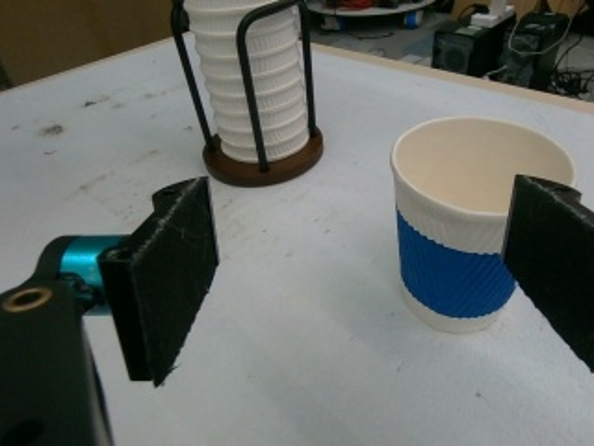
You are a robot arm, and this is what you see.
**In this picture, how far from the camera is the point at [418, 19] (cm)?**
Around 273.2cm

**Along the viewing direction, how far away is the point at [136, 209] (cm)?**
Around 32.8cm

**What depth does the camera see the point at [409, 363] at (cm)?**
Around 19.9cm

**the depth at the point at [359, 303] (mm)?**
Around 230mm

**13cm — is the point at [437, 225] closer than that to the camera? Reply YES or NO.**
NO

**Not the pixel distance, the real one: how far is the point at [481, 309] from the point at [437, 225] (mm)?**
Around 61mm

